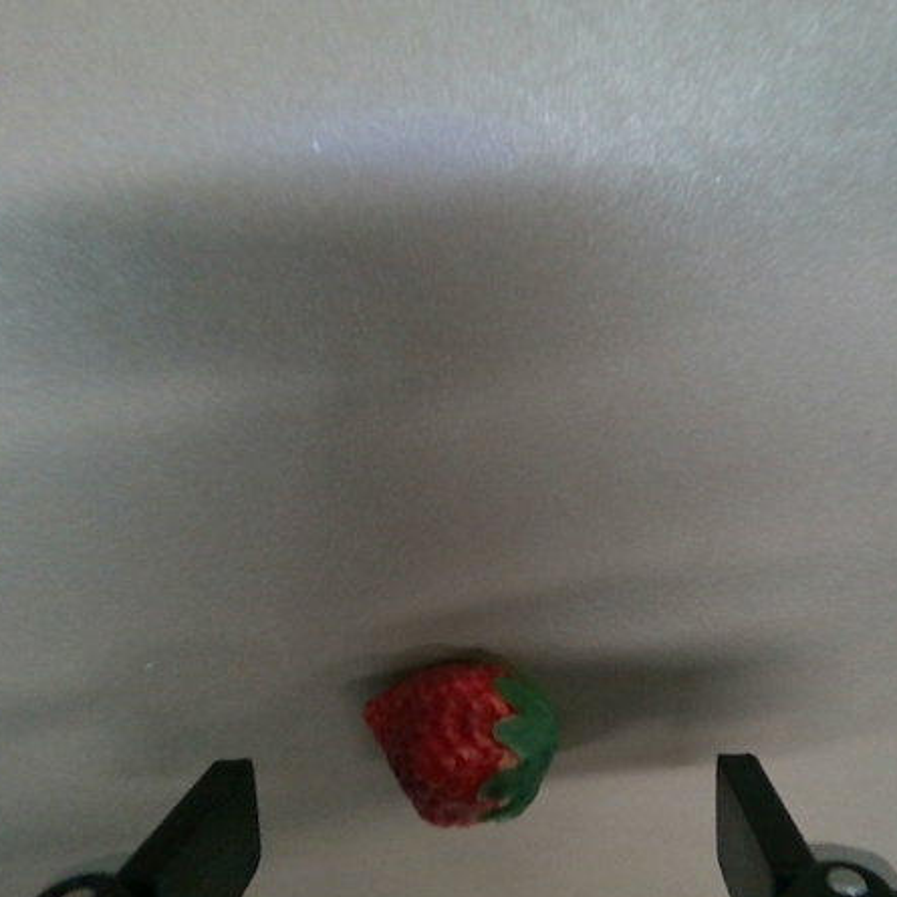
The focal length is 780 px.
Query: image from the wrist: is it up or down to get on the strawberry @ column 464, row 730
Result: up
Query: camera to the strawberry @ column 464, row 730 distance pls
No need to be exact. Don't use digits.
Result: six inches
